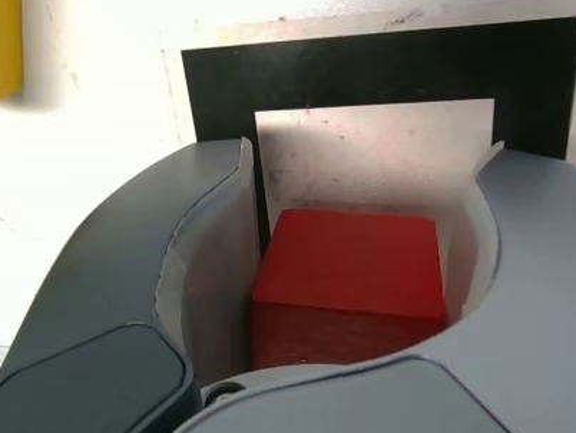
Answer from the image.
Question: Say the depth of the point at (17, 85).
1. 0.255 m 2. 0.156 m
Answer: 2

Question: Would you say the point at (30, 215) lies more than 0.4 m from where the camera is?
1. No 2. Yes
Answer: 1

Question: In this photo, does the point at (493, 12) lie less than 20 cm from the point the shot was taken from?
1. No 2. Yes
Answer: 2

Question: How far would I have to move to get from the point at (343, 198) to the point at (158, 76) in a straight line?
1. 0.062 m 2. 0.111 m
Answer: 1

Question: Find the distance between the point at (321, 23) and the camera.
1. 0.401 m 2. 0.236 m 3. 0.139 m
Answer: 3

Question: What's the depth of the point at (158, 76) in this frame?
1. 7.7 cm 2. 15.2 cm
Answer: 2

